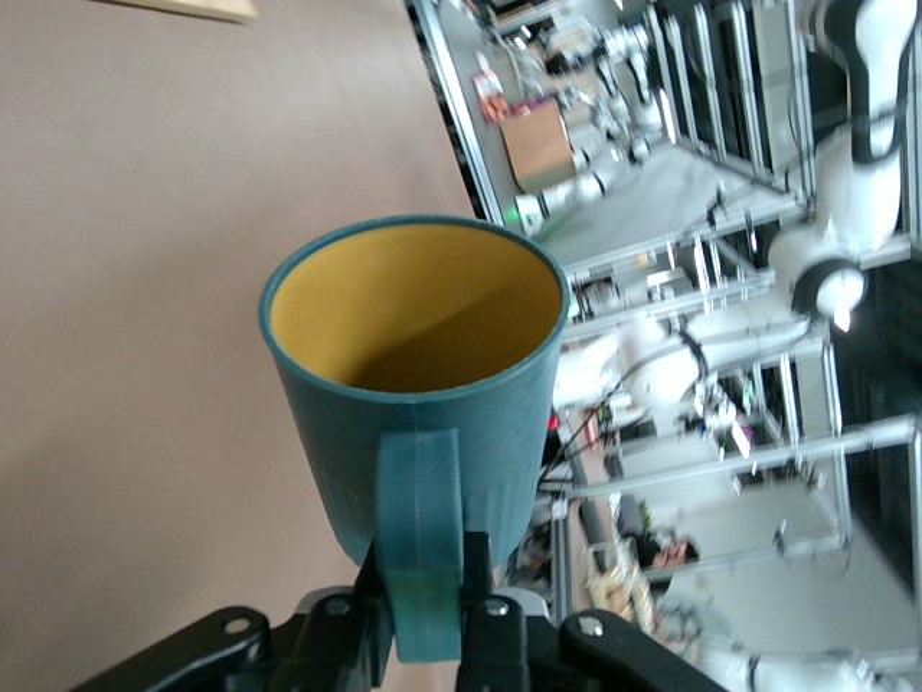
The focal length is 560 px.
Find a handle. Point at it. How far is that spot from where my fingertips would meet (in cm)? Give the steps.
Where the fingertips would meet: pixel (430, 563), depth ≈ 16.4 cm
Handle: pixel (419, 548), depth ≈ 11.2 cm
Forward = object depth - fingertip depth = 11.2 - 16.4 = -5.2 cm
Right of the fingertips ≈ 0.1 cm
Down from the fingertips ≈ -2.3 cm
Straight-line distance = √(forward² + right² + down²) = √((-5.2)² + 0.1² + (-2.3)²) = 5.7 cm
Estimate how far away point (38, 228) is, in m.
0.319
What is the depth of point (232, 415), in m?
0.434
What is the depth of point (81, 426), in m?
0.313
